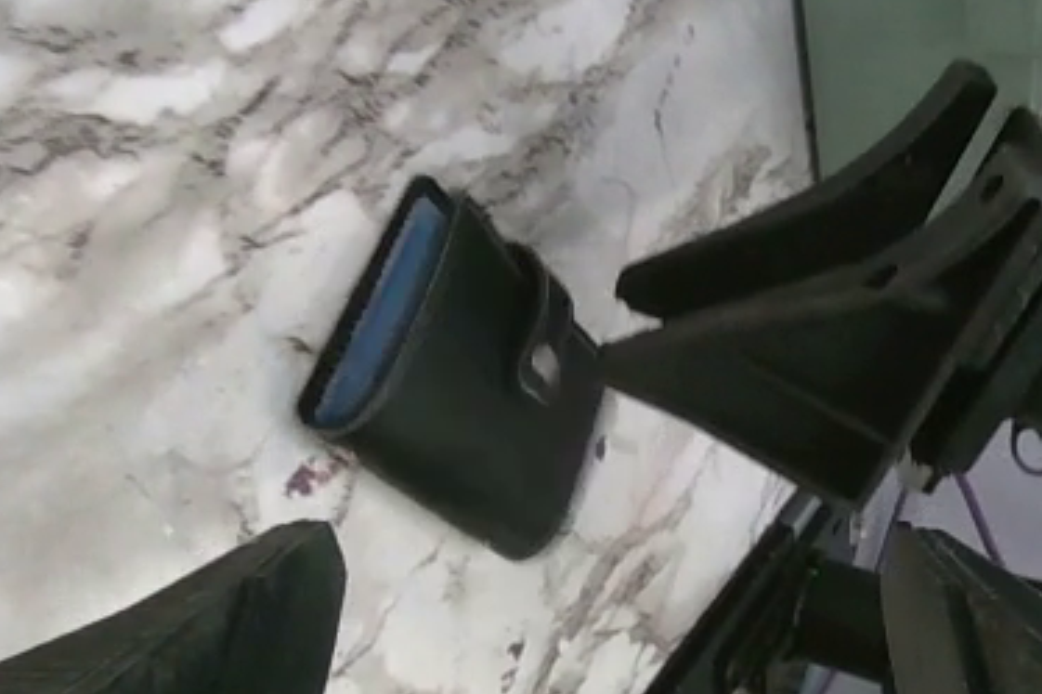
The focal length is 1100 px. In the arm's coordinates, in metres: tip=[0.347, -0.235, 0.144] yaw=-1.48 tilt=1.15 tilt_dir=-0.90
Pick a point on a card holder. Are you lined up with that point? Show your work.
Card holder: at (455, 377)
Going straight down, the gripper lands at: (28, 403)
Gap right in the picture: about 0.097 m
Gap up in the picture: about -0.019 m (as if seen from straight overhead; perspective puts the point's pixel above the landing spot)
Picture right, in the arm's axes = (cos(yaw), sin(yaw)) = (cos(-1.48), sin(-1.48)) = (0.091, -0.996)
Picture up, in the arm's axes = (-sin(yaw), cos(yaw)) = (0.996, 0.091)
Move = gap right * picture right + gap up * picture up = 0.097 * (0.091, -0.996) + (-0.019) * (0.996, 0.091) = (-0.010, -0.098) m
Target = tip + move = (0.347, -0.235) + (-0.010, -0.098) = (0.337, -0.333) m
Distance to move = sqrt((-0.010)^2 + (-0.098)^2) = 0.099 m
Lined up (within 0.02 m)? 0.099 >= 0.02, so no
